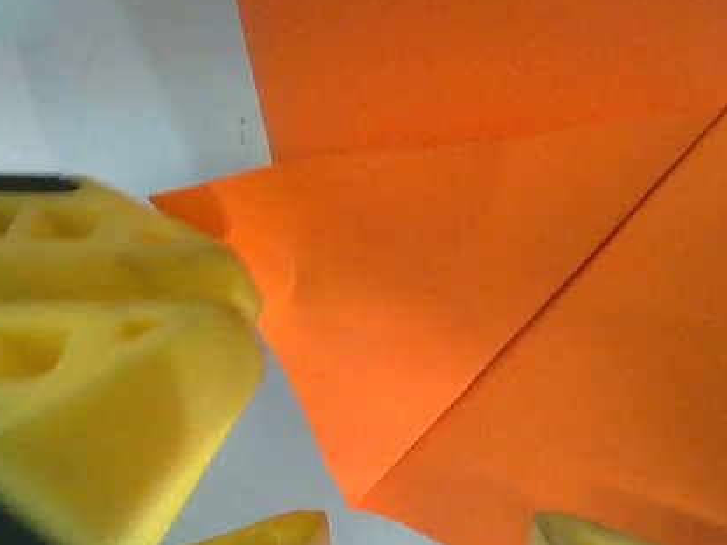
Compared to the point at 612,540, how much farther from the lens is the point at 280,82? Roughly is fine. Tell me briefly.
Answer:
0.07 m, approximately.
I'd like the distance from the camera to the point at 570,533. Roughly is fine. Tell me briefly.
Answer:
Somewhere near 0.08 m.
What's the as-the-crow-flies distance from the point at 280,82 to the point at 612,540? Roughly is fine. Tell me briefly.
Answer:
~0.11 m
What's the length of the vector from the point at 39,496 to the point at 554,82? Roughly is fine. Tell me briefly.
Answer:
~0.09 m
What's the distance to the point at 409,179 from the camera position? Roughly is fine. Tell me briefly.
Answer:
The camera is 0.12 m from the point at 409,179.
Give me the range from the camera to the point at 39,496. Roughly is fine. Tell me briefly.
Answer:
I'd say 0.08 m.
